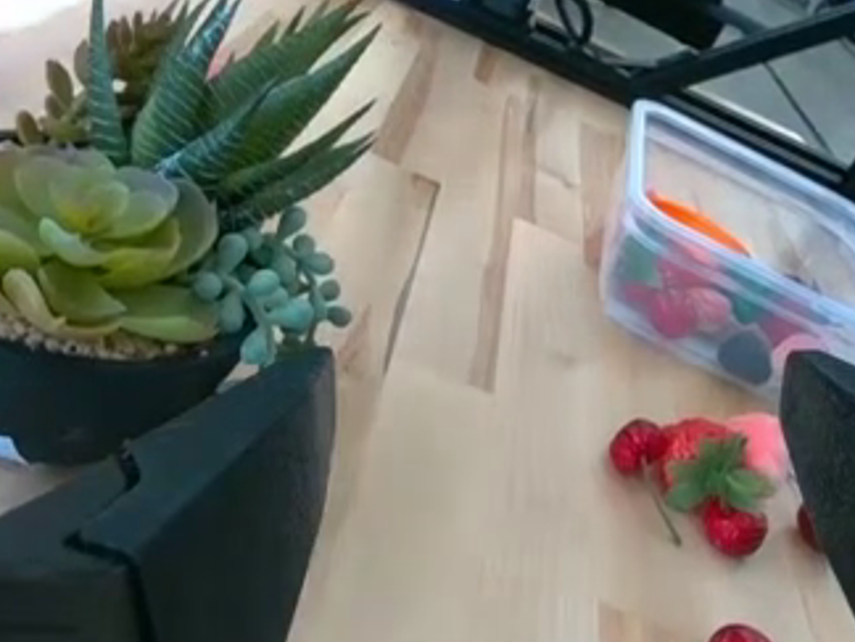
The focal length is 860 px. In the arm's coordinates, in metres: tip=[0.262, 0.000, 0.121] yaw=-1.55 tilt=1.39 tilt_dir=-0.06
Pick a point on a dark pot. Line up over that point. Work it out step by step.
Dark pot: at (30, 381)
Where the gripper would land: below the image
Offset right in the image ≈ -0.078 m
Offset up in the image ≈ 0.056 m
Image right, in the arm's axes = (cos(yaw), sin(yaw)) = (cos(-1.55), sin(-1.55)) = (0.021, -1.000)
Image up, in the arm's axes = (-sin(yaw), cos(yaw)) = (1.000, 0.021)
Move = offset right · image right + offset up · image up = -0.078 · (0.021, -1.000) + 0.056 · (1.000, 0.021) = (0.054, 0.079) m
Target = tip + move = (0.262, 0.000) + (0.054, 0.079) = (0.316, 0.079) m
Distance to move = √(0.054² + 0.079²) = 0.096 m
Lined up before moving (within 0.02 m)? 0.096 ≥ 0.02, so no
